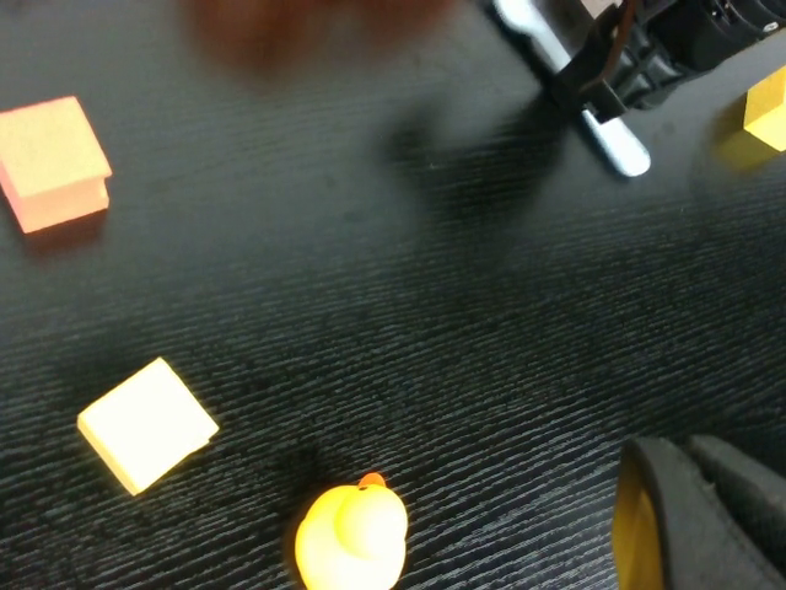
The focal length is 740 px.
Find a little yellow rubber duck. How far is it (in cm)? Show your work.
Pixel: (350, 541)
Edges: (297, 531), (405, 531)
Size in the image = 405 - 297 = 108 px
Physical size ≈ 4.5 cm
Distance = focal length · physical size / size in the image = 740 · 4.5 / 108 = 30.8 cm
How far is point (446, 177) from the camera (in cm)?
41.8
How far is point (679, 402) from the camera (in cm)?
42.2
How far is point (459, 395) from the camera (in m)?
0.371
